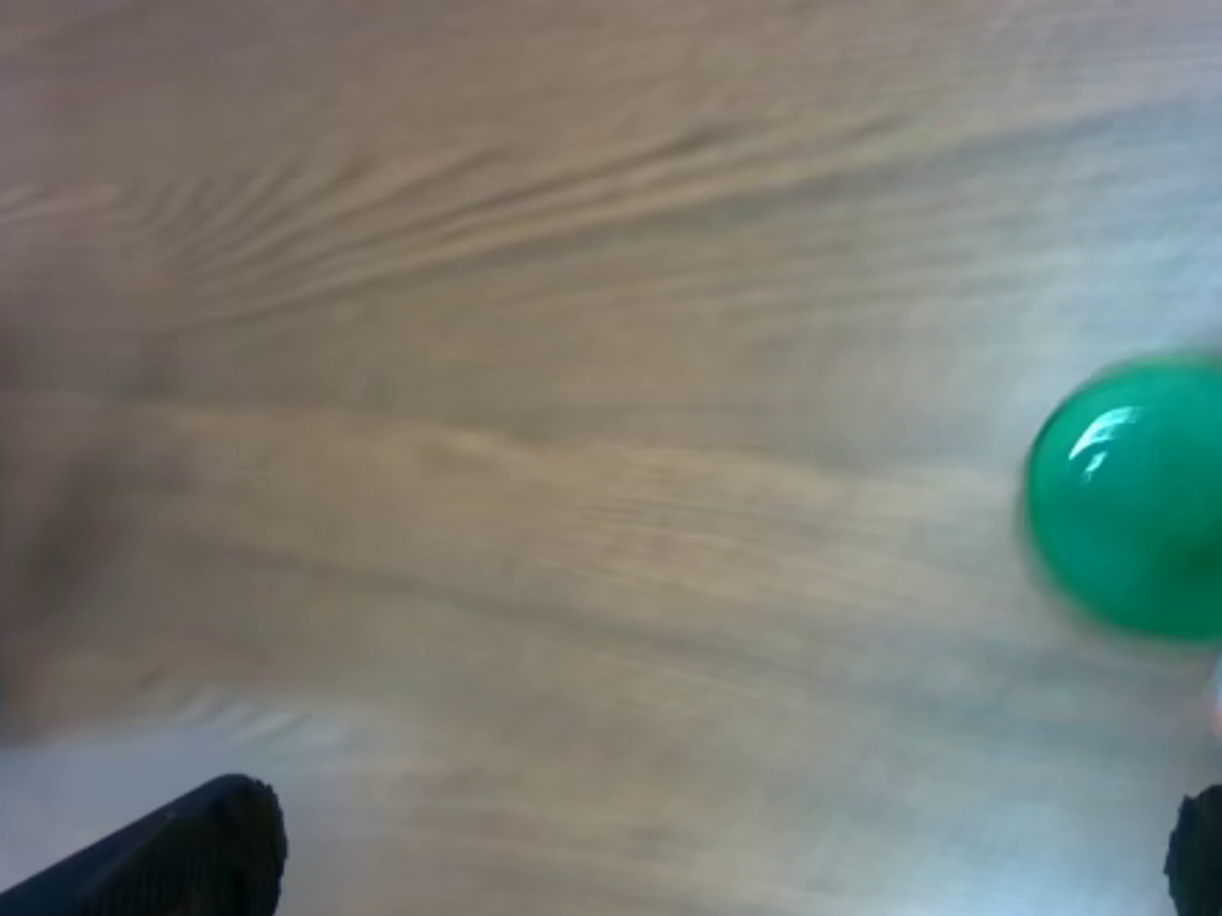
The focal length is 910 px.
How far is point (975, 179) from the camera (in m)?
0.290
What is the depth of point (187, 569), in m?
0.506
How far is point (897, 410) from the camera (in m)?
0.312
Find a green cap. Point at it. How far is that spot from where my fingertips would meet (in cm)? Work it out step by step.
Where the fingertips would meet: at (747, 829), depth ≈ 9.5 cm
Green cap: at (1181, 491), depth ≈ 20.0 cm
Ahead = object depth − fingertip depth = 20.0 − 9.5 = 10.5 cm
Right of the fingertips ≈ 9.6 cm
Down from the fingertips ≈ -3.6 cm
Straight-line distance = √(ahead² + right² + down²) = √(10.5² + 9.6² + (-3.6)²) = 14.7 cm
